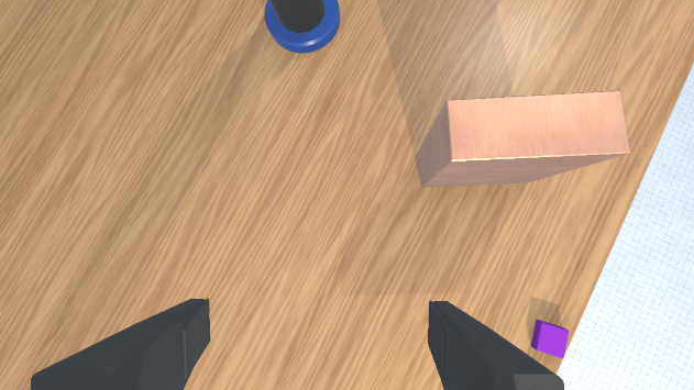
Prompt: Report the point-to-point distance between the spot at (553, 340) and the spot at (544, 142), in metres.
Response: 0.237 m

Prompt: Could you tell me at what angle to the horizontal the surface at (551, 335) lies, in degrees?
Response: 0 deg

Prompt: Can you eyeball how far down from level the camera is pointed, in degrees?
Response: 83 deg

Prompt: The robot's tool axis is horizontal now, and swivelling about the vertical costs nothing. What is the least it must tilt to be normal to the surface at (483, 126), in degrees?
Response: 90 deg

